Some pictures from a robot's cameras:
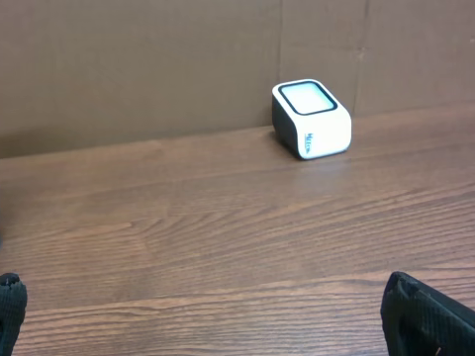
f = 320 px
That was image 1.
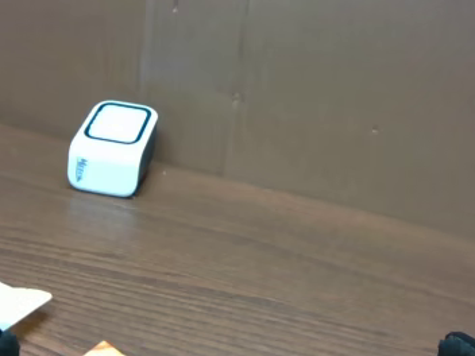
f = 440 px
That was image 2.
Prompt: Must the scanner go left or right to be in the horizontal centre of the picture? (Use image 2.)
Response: right

